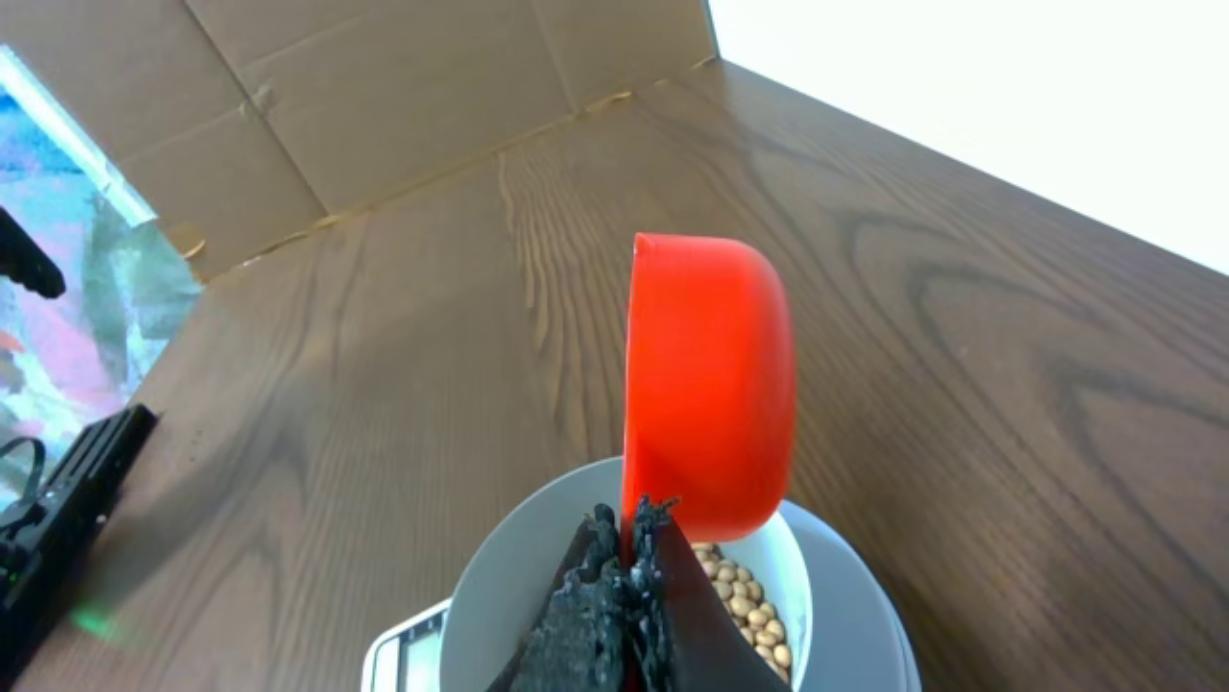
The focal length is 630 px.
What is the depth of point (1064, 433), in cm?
27.6
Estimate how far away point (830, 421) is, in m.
0.325
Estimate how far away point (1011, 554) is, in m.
0.245
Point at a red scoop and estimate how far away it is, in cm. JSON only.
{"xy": [711, 337], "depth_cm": 10.8}
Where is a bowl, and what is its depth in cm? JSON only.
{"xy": [506, 577], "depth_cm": 23.0}
